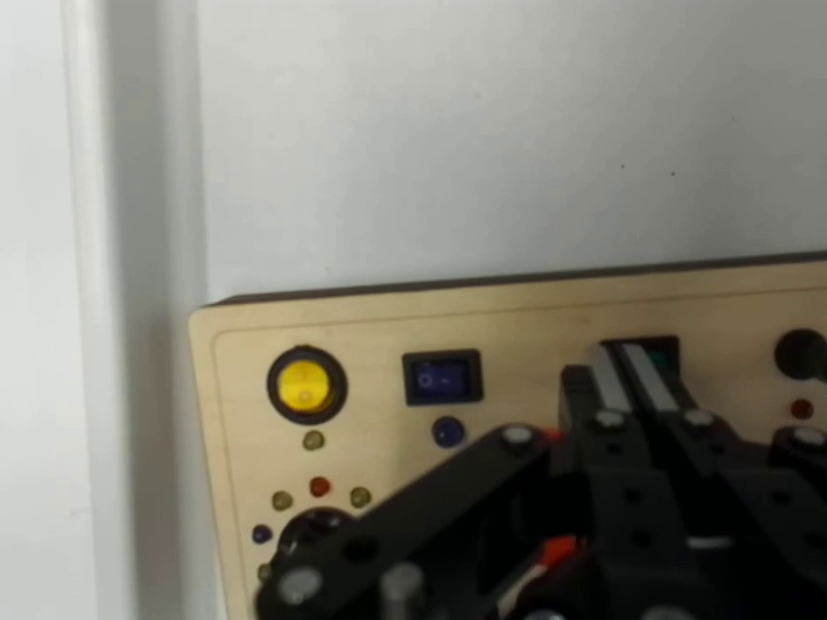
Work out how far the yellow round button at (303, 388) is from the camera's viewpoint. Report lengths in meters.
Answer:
0.176 m.
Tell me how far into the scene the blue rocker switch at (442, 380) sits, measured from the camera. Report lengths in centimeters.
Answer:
17.3 cm.
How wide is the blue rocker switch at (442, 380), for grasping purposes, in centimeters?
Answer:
1.4 cm.
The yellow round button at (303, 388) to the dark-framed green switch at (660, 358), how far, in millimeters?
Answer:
96 mm.
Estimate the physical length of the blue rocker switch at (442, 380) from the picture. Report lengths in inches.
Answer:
0.8 in.
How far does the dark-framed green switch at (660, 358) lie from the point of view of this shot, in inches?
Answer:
6.7 in.
